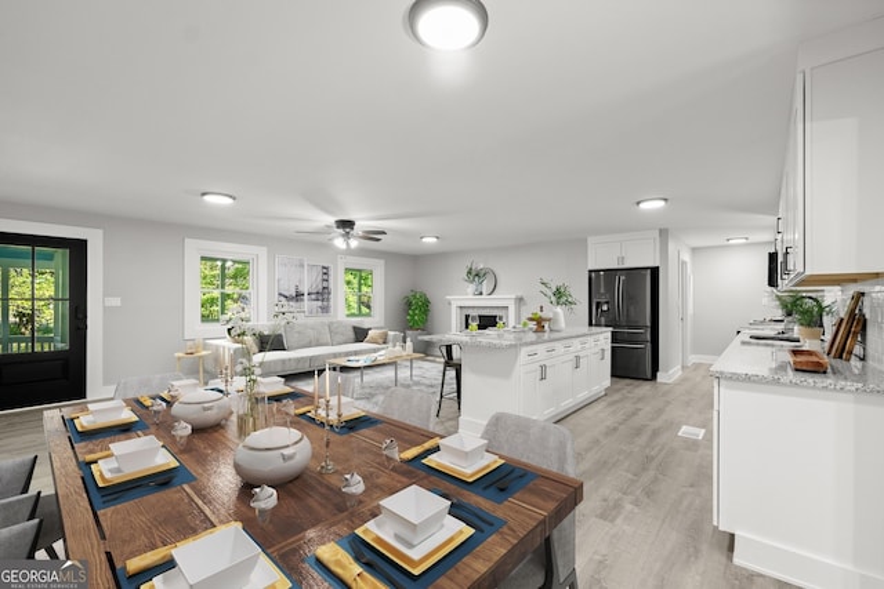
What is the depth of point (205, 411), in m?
1.791
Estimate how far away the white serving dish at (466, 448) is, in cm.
138.1
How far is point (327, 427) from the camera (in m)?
1.364
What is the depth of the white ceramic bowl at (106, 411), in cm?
188.3
